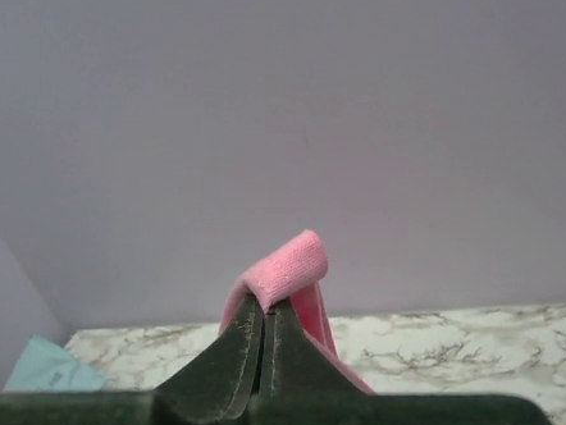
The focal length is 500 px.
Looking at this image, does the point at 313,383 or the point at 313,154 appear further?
the point at 313,154

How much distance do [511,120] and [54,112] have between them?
0.67 meters

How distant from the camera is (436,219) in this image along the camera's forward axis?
724 millimetres

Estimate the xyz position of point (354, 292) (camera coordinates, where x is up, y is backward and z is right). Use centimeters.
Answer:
(-13.4, -83.3, 11.9)

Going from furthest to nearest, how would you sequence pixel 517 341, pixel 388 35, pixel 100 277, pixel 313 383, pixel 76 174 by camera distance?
pixel 100 277 > pixel 76 174 > pixel 517 341 > pixel 388 35 > pixel 313 383

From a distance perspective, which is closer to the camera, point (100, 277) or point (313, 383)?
point (313, 383)

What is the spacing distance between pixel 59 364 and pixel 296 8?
2.260 ft

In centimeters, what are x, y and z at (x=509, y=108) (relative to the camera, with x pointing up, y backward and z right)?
(12.8, -61.9, 27.8)

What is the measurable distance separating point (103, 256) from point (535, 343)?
0.74 meters

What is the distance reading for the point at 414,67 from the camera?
2.046 feet

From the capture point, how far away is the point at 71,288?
101.6 cm

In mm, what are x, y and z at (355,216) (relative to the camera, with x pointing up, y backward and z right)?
(-7, -757, 109)

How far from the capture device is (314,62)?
65.3 cm

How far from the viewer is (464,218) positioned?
71.1 centimetres

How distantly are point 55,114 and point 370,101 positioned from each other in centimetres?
49.0

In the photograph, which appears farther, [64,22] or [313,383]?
[64,22]

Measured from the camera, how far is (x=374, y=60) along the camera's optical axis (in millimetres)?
632

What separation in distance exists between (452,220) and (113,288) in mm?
650

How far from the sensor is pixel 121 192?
84.8cm

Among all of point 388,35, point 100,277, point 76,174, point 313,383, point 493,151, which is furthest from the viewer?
point 100,277

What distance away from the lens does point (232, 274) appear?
882mm

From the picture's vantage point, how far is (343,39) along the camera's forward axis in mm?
628

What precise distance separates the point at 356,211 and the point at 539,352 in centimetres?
32.0
